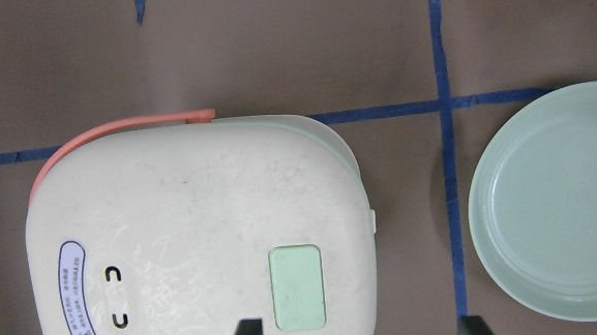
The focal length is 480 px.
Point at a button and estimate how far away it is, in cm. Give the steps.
Position in the image: (297, 286)
Opposite edges: (271, 290), (323, 285)
Apparent size = sqrt((323 - 271)**2 + (290 - 285)**2) = 52 px
Physical size ~ 2.6 cm
Distance = focal length * physical size / apparent size = 480 * 2.6 / 52 = 24.0 cm
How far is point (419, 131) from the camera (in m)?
0.409
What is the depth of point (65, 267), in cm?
24.6
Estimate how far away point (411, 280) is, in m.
0.431
